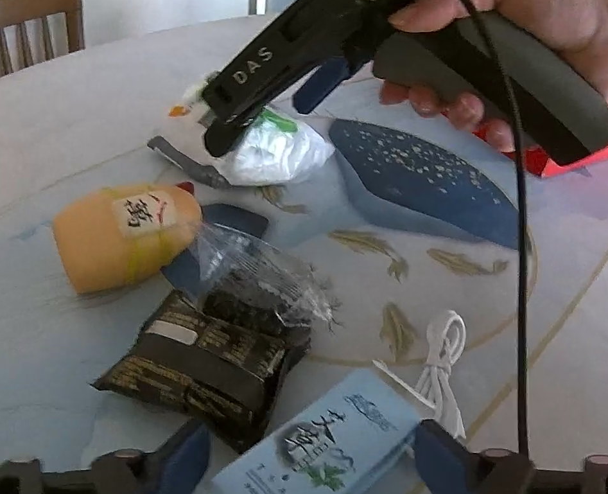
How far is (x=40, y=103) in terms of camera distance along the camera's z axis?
1.331 ft

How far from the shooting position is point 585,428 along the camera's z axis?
0.608 ft

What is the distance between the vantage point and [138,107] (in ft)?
1.29

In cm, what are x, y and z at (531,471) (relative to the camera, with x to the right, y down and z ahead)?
(4.7, 4.4, 8.2)

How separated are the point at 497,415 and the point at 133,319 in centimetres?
17.2

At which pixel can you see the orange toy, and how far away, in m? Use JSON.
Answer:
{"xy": [125, 236], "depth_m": 0.201}

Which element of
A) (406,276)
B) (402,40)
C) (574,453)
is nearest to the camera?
(574,453)

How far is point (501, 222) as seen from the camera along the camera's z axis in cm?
30.2

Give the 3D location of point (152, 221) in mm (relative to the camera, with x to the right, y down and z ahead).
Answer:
(-68, -13, 209)

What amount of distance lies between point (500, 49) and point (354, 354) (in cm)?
14.9

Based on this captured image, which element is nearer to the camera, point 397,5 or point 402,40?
point 397,5

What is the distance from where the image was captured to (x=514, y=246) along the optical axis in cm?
28.3

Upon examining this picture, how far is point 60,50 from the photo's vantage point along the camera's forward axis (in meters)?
0.99

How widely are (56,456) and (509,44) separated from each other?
0.25 m

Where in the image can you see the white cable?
[436,361]

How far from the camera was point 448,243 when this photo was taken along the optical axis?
0.909 feet

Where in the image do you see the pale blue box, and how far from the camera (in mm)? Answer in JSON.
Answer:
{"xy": [311, 471], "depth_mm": 131}

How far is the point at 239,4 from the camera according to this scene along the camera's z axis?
1336 millimetres

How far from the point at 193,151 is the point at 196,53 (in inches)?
9.37

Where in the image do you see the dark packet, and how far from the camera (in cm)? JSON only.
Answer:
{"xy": [202, 368], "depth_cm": 16.7}

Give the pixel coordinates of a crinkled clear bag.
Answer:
[253,278]

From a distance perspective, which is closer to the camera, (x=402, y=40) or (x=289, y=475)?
(x=289, y=475)
